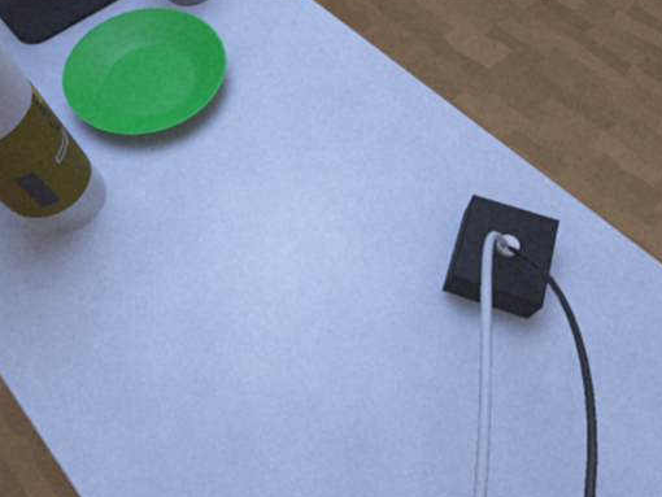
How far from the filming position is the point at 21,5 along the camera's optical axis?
0.642m

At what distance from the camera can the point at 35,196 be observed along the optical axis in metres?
0.461

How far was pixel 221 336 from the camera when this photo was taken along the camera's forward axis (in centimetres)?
49.0

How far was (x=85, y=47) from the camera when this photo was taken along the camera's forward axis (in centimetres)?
60.1

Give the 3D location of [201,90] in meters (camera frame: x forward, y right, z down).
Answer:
(0.589, -0.148, -0.182)

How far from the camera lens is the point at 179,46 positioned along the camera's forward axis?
621mm

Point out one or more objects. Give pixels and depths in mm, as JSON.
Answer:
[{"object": "plate", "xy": [144, 70], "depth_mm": 609}]

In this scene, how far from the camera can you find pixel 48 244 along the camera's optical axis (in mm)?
526

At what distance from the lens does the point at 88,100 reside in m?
0.579

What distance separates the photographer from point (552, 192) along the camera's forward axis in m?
0.551

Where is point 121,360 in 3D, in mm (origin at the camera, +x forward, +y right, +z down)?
(482, -192, 102)
